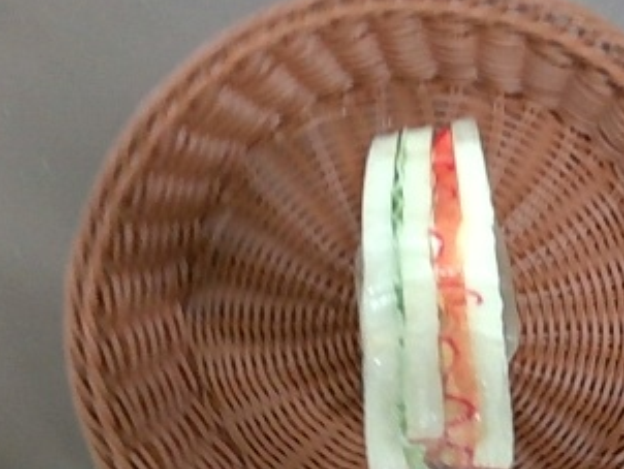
How far into the scene is the point at [346, 137], counting from the camera? [inches] Tell me briefly.
Answer: Close to 14.2 inches.
Tell me the distance from the viewpoint to the point at [567, 244]. [inches] Tell me briefly.
Answer: I'd estimate 13.6 inches.
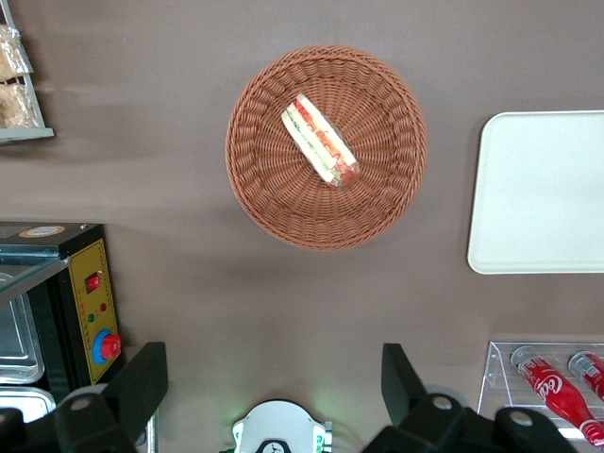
How far into the scene is the point at [64, 176], counting from the camera? [inches] Tell me briefly.
Answer: Close to 24.1 inches.
Tell me the distance from the viewpoint to the point at [350, 147]. [inches] Tell me briefly.
Answer: I'd estimate 22.1 inches.
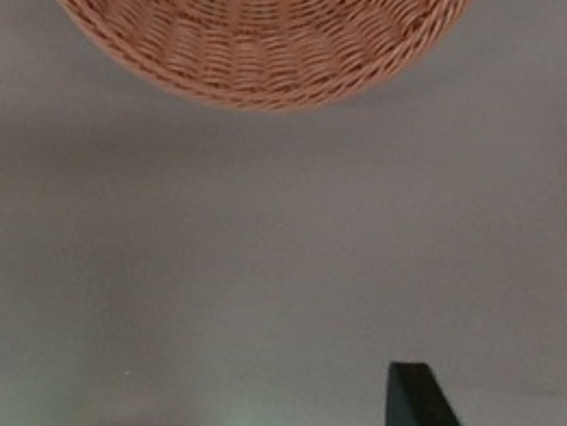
How far into the scene is the point at [331, 318], counting from the camera? [inches] Tell me briefly.
Answer: Close to 26.9 inches.
Tell me the distance from the viewpoint to the point at [539, 268]. [inches] Tell me briefly.
Answer: I'd estimate 26.1 inches.
